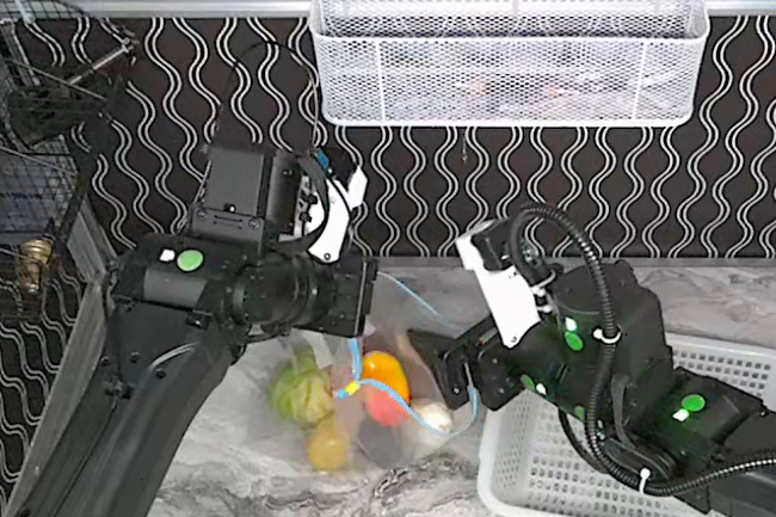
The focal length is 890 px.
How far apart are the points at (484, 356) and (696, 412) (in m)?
0.167
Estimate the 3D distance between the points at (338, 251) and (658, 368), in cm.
26.6
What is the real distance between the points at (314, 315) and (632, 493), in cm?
27.4
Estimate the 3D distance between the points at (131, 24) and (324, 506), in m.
0.583
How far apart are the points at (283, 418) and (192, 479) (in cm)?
12.5
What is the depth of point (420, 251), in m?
0.753
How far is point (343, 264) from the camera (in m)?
0.700
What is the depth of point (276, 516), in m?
0.992
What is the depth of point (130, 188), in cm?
117.1
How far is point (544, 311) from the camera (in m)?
0.592
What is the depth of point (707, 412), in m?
0.593
